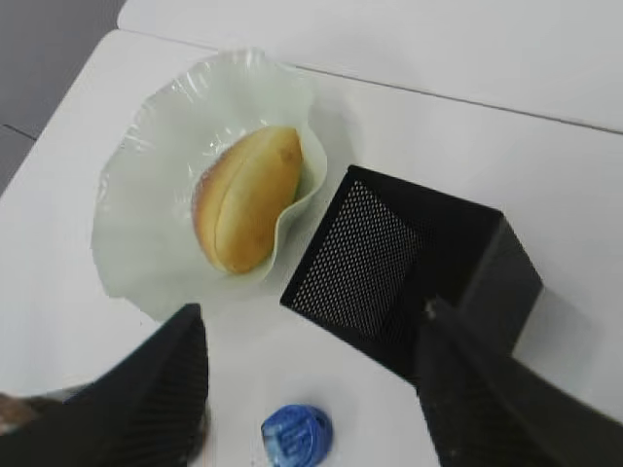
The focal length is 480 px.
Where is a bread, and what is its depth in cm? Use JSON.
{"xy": [244, 199], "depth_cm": 30.3}
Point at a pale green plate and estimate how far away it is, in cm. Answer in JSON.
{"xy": [147, 224], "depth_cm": 40.8}
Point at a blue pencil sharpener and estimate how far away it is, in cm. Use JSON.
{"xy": [297, 434], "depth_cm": 27.8}
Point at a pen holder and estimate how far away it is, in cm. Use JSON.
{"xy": [389, 264], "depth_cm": 26.4}
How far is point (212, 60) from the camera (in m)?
0.387
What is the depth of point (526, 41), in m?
0.310
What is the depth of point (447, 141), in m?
0.315
